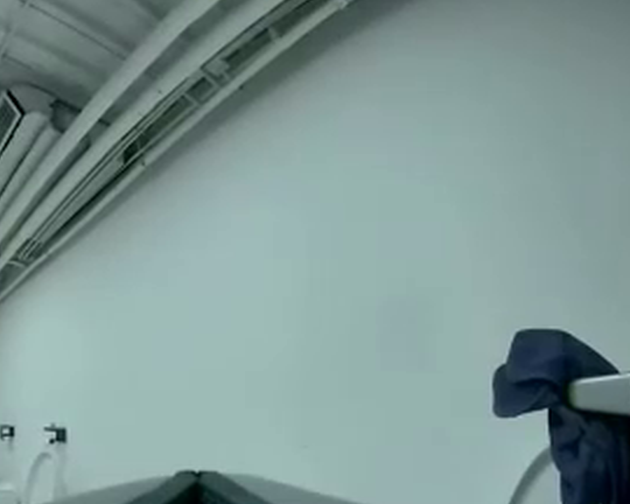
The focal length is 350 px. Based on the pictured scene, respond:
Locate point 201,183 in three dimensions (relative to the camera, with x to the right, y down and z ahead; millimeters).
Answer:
(-494, -322, 1533)

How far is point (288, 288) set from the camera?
1.170m

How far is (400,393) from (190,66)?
1.374 meters

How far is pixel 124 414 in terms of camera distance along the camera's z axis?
1363 mm

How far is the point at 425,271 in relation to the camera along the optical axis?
98.8 cm

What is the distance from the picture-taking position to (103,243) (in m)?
1.842

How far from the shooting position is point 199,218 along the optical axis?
4.851ft

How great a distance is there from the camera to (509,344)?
0.840 meters

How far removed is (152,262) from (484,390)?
1.417 meters

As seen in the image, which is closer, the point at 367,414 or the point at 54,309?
the point at 367,414

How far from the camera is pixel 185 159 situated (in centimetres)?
164.1

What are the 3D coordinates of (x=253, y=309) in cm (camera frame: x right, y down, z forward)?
(-21.0, 19.9, 121.3)

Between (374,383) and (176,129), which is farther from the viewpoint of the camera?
(176,129)

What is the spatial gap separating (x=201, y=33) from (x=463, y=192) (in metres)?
1.253

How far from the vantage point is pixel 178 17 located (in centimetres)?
111.9

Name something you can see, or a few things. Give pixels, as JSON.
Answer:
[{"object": "cloth", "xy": [586, 425]}]

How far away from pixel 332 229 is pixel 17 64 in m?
1.700

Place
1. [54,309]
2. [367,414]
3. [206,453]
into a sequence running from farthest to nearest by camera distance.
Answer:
[54,309] > [206,453] > [367,414]
